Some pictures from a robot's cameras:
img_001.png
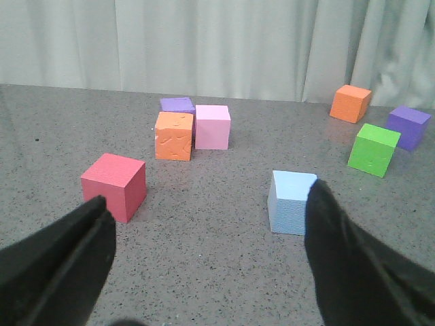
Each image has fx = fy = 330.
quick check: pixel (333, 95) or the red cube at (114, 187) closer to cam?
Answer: The red cube at (114, 187) is in front.
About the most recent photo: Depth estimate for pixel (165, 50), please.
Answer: 75.9 centimetres from the camera.
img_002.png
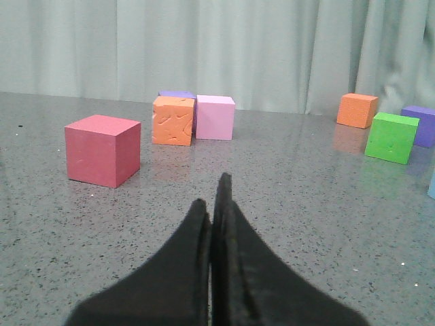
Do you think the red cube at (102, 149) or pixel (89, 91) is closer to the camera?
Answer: I'd say the red cube at (102, 149).
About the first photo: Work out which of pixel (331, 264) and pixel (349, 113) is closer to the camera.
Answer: Should be pixel (331, 264).
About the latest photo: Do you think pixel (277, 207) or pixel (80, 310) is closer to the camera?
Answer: Pixel (80, 310) sits closer.
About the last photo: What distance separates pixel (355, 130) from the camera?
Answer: It's 67.9 centimetres away.
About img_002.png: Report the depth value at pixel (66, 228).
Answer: I'd estimate 28.9 centimetres.
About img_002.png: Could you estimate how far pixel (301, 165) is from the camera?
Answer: Estimated at 46.7 centimetres.
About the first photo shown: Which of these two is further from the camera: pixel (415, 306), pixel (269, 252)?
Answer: Pixel (269, 252) lies farther out.
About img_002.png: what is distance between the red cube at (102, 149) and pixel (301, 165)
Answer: Somewhere around 26.6 centimetres.
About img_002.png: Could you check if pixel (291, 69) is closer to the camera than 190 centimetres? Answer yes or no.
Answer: Yes
